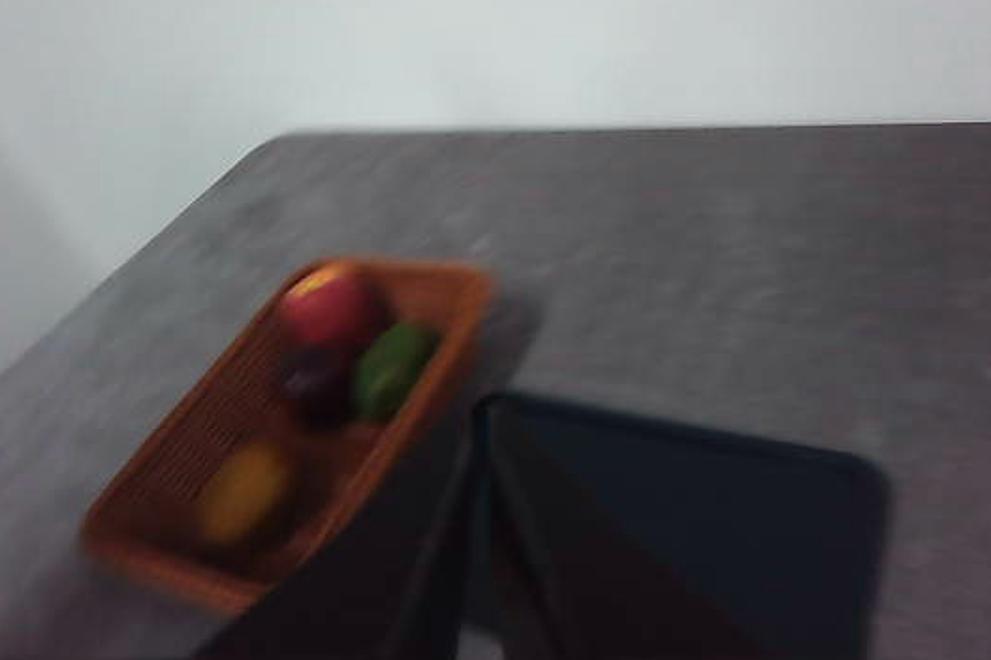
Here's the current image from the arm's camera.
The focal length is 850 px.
What is the remaining forward travel for the fingers to reach the flat black rectangular tray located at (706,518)?
a) 29 centimeters
b) 14 centimeters
Answer: a
For alignment with the flat black rectangular tray, how should the TCP move sideways and vertically in the tool frame?
a) 13 centimeters to the right / 26 centimeters down
b) 13 centimeters to the left / 26 centimeters up
c) 13 centimeters to the right / 26 centimeters up
d) 13 centimeters to the left / 26 centimeters down
Answer: a
